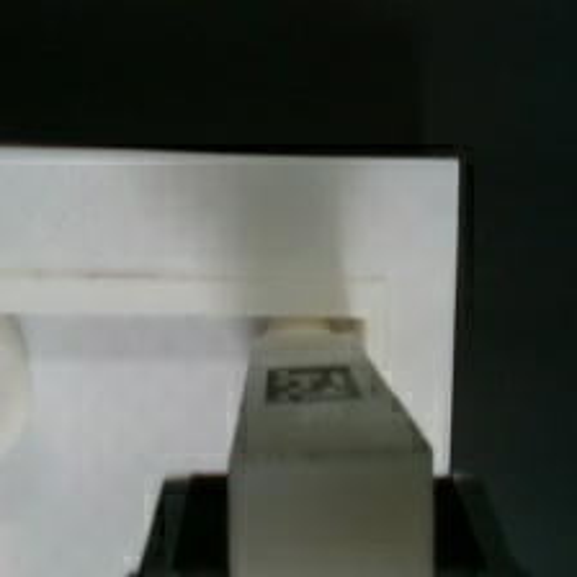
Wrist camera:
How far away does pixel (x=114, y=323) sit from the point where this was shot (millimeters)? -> About 146 millimeters
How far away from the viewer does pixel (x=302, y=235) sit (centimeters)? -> About 11.9 centimeters
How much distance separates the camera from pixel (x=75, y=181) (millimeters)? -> About 116 millimeters
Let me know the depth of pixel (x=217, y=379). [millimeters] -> About 149 millimeters
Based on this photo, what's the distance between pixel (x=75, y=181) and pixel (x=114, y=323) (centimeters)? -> About 3.9 centimeters
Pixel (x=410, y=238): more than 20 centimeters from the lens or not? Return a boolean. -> False
